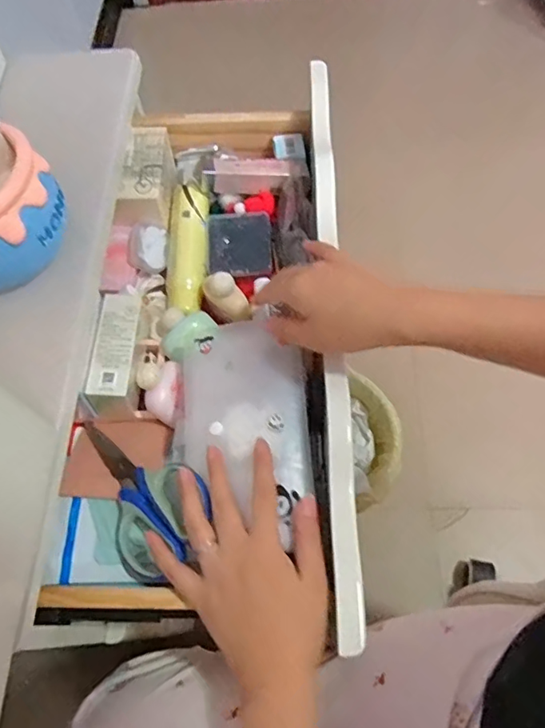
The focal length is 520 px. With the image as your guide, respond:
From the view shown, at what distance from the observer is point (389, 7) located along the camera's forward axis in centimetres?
139.6

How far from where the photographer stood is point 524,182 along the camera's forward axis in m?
1.510

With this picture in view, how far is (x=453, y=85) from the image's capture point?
1.460 meters

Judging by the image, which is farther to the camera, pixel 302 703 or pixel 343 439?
pixel 343 439

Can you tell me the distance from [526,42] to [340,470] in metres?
1.406

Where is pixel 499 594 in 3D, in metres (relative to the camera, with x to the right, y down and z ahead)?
(0.221, 0.225, 0.504)

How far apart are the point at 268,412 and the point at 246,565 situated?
12.7 centimetres

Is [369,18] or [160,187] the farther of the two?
[369,18]

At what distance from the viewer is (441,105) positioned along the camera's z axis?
1.502m

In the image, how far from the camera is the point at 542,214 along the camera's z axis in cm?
152.9

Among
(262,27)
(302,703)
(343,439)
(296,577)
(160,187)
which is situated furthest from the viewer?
(262,27)

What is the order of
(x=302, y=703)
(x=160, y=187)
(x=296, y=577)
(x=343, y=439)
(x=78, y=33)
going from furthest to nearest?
(x=78, y=33), (x=160, y=187), (x=343, y=439), (x=296, y=577), (x=302, y=703)

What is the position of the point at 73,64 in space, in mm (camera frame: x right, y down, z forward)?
(-219, -330, 571)

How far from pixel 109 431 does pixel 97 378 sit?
7.5 cm

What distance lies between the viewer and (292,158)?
1.993 ft

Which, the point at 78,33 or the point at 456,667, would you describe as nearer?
the point at 456,667

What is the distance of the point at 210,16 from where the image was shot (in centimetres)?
150.4

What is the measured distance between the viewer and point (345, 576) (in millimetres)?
357

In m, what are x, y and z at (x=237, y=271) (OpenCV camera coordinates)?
(-0.038, -0.102, 0.573)

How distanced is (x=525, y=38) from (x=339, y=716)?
60.79 inches

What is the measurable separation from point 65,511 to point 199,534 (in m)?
0.145

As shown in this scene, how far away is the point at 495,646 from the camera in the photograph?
14.87 inches

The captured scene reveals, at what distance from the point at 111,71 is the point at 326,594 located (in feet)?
1.890
